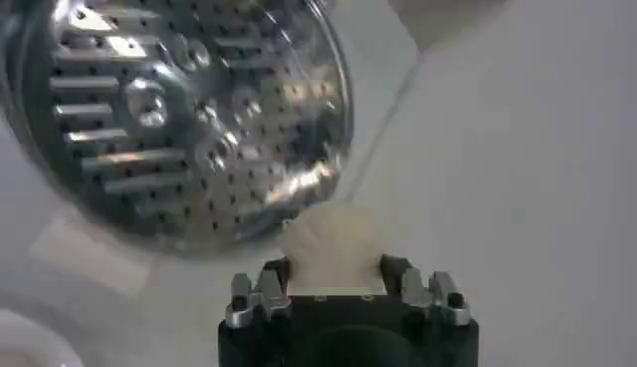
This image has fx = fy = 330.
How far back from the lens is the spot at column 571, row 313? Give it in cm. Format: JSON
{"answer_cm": 31.4}
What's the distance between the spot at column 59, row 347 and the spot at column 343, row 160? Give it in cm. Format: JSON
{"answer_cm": 37.3}
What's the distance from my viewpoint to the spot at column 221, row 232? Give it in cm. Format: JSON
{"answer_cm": 35.0}
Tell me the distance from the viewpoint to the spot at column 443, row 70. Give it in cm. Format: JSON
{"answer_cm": 73.3}
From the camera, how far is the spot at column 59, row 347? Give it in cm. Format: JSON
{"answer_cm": 35.8}
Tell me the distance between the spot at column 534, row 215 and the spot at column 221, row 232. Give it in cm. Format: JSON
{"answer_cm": 36.0}
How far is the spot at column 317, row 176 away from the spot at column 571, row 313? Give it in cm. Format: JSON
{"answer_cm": 28.5}
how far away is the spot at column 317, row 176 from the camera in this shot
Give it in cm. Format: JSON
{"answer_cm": 36.2}
